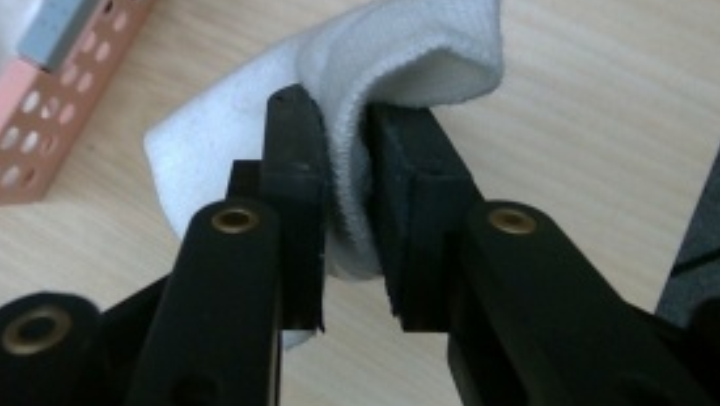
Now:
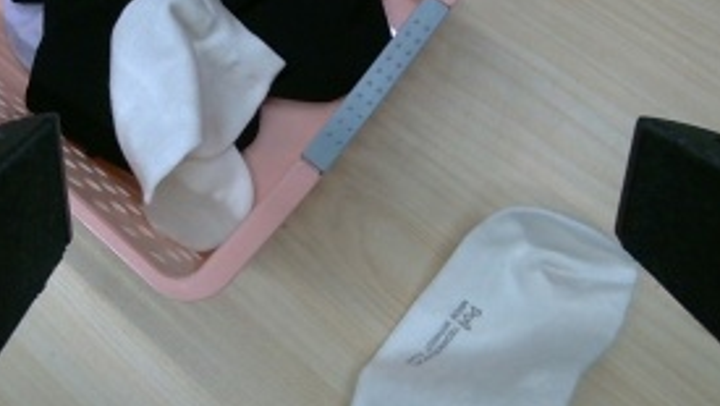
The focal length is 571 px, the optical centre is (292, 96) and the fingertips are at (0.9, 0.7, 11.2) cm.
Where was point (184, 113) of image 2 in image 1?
out of view
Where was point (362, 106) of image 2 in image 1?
out of view
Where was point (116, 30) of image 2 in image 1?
out of view
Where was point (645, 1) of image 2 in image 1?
out of view
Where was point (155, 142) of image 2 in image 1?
out of view
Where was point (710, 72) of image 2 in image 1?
out of view
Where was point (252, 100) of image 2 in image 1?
[27, 20]
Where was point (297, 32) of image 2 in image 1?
out of view
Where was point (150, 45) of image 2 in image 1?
out of view
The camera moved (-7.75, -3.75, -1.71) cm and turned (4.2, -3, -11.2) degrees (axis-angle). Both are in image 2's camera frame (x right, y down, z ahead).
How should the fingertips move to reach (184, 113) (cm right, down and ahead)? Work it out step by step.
In image 1: out of view, so can't triangulate
Depth ≈ 24.0 cm
Right of the camera = (x - centre x) * depth / focal length = (184 - 292) * 24.0 / 571 = -4.5 cm
Down from the camera = (y - centre y) * depth / focal length = (113 - 96) * 24.0 / 571 = 0.7 cm
From the fingertips = (right, down, depth) - fingertips = (-4.5, 0.7, 24.0) - (0.9, 0.7, 11.2) = (-5.4, 0.0, 12.8) cm
Between the fingers? no
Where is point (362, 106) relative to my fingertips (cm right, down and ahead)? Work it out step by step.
In image 1: out of view, so can't triangulate
Depth ≈ 20.5 cm
Right of the camera = (x - centre x) * depth / focal length = (362 - 292) * 20.5 / 571 = 2.5 cm
Down from the camera = (y - centre y) * depth / focal length = (106 - 96) * 20.5 / 571 = 0.4 cm
From the fingertips = (right, down, depth) - fingertips = (2.5, 0.4, 20.5) - (0.9, 0.7, 11.2) = (1.6, -0.3, 9.3) cm
Between the fingers? no
